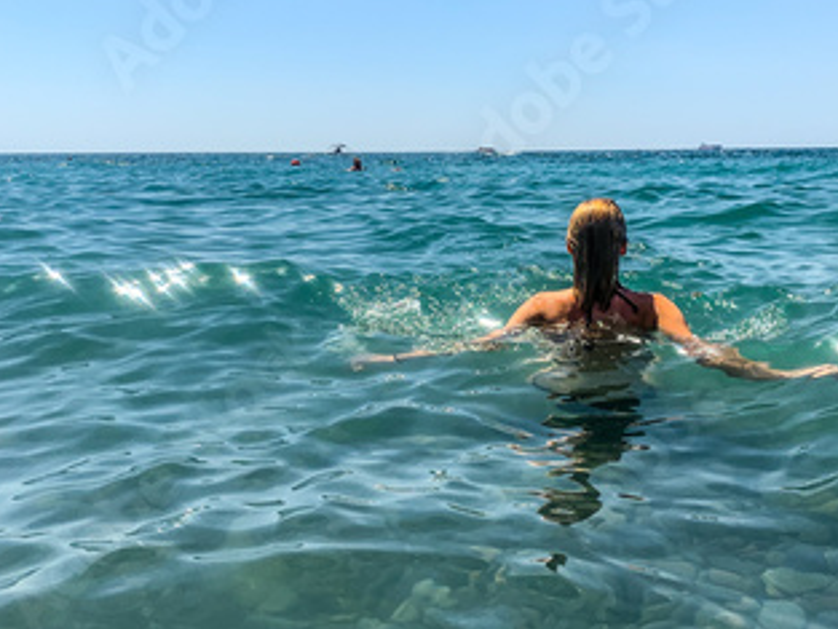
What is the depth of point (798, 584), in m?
3.54
